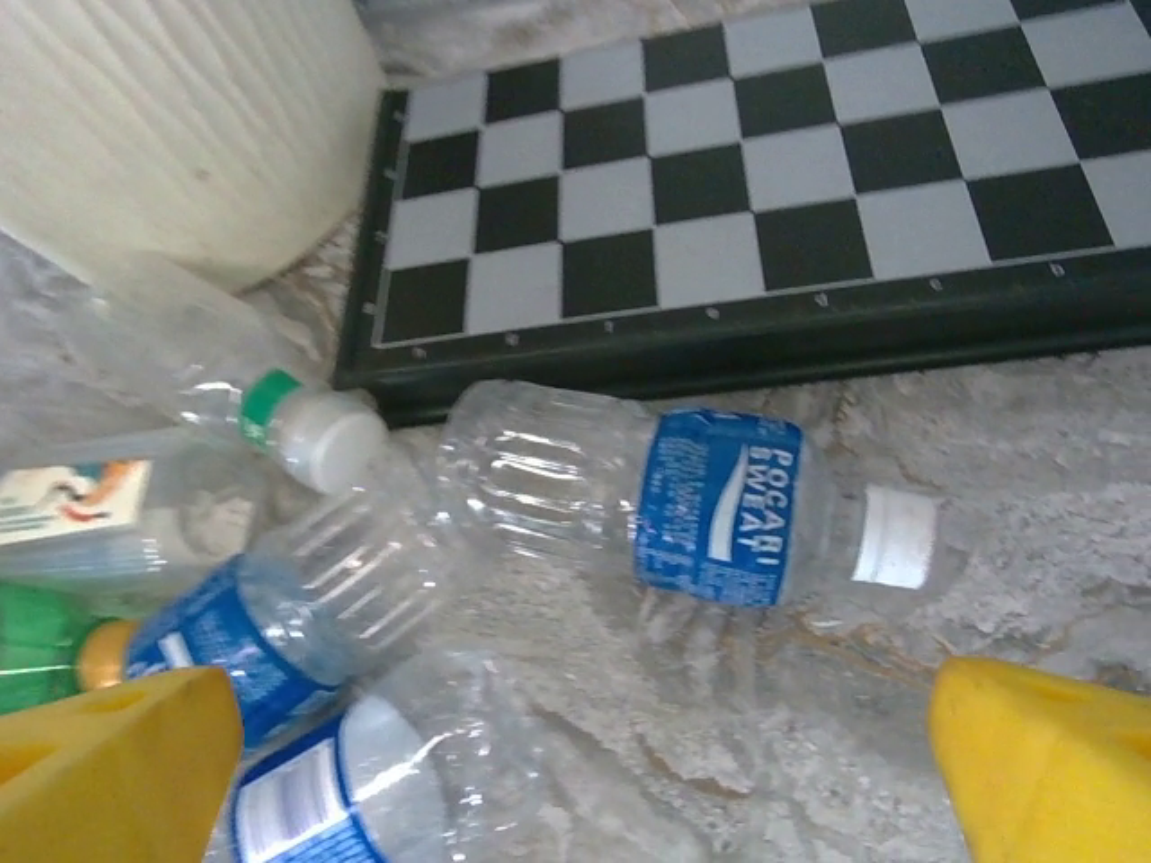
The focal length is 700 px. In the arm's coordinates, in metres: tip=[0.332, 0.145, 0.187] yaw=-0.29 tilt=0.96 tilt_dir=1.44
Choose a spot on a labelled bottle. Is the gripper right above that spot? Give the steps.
Labelled bottle: at (716, 507)
Spot straight below the gripper: (700, 765)
Error right in the image ~ 0.017 m
Error up in the image ~ 0.067 m
Image right, in the arm's axes = (cos(yaw), sin(yaw)) = (cos(-0.29), sin(-0.29)) = (0.958, -0.286)
Image up, in the arm's axes = (-sin(yaw), cos(yaw)) = (0.286, 0.958)
Move = error right * image right + error up * image up = 0.017 * (0.958, -0.286) + 0.067 * (0.286, 0.958) = (0.035, 0.059) m
Target = tip + move = (0.332, 0.145) + (0.035, 0.059) = (0.367, 0.204) m
Length of the move = sqrt(0.035**2 + 0.059**2) = 0.069 m
Lined up (within 0.02 m)? 0.069 >= 0.02, so no
